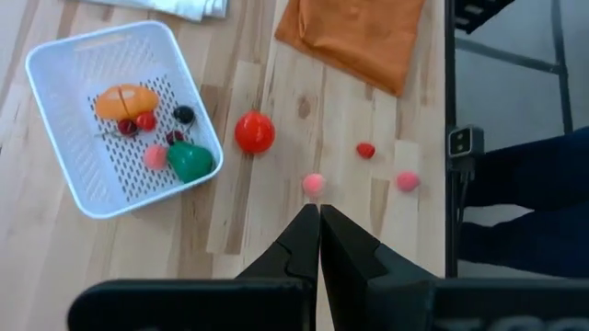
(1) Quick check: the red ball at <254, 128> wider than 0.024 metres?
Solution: Yes.
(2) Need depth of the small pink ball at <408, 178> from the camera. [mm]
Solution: The depth is 451 millimetres.
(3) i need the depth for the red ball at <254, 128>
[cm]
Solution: Roughly 39.0 centimetres from the viewpoint.
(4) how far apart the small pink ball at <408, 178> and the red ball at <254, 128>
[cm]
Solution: That's roughly 24.2 centimetres.
